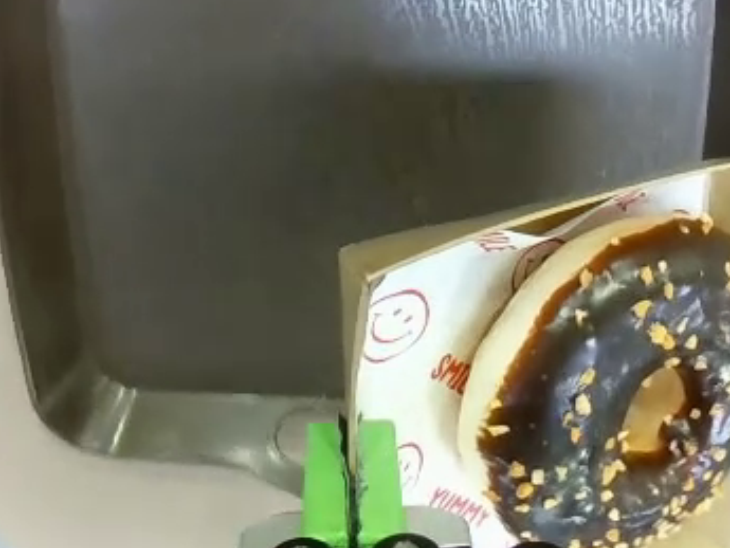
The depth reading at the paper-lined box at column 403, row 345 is 15.5 cm.
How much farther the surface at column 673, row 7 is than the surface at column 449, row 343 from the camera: 9.4 cm.
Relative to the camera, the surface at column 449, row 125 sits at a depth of 27.5 cm.
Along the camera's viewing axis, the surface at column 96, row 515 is 35.7 cm out.
